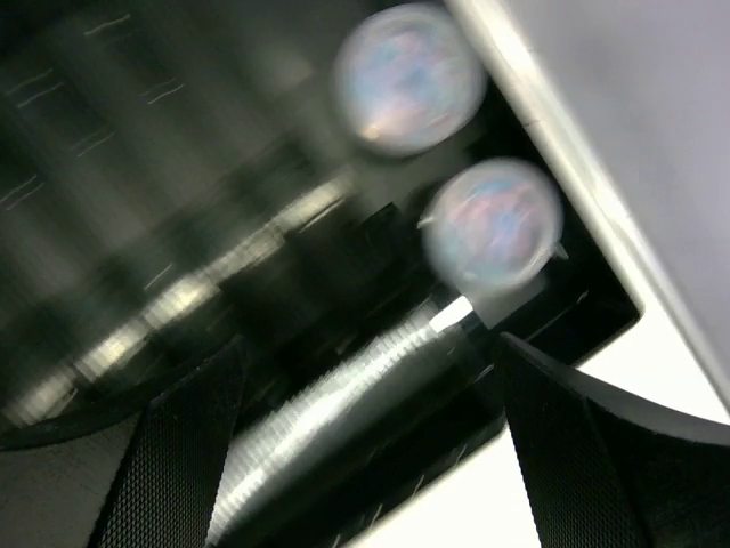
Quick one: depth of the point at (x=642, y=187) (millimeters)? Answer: The point at (x=642, y=187) sits about 250 millimeters away.
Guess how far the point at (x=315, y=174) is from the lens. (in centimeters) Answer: Maybe 23.2 centimeters.
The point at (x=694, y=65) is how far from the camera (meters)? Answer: It's roughly 0.180 meters from the lens.
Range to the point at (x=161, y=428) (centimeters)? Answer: Roughly 9.1 centimeters.
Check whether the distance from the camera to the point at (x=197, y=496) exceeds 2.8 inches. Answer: yep
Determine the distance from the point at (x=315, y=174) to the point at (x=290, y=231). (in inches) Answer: 1.3 inches
